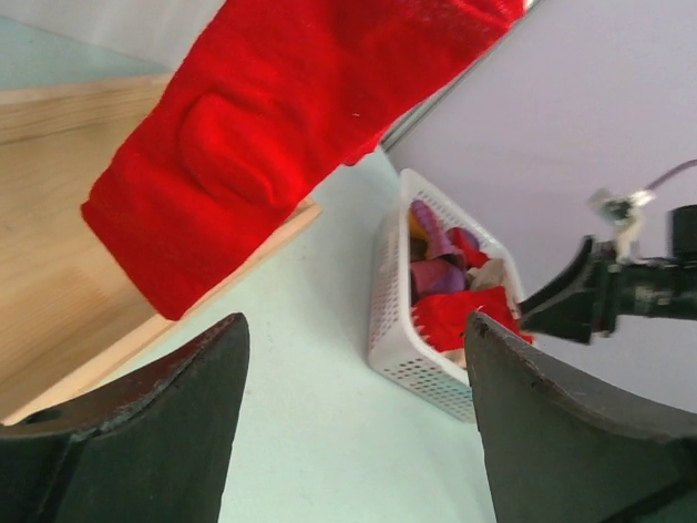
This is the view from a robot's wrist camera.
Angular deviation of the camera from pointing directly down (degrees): 57
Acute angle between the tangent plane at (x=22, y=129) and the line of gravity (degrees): 6
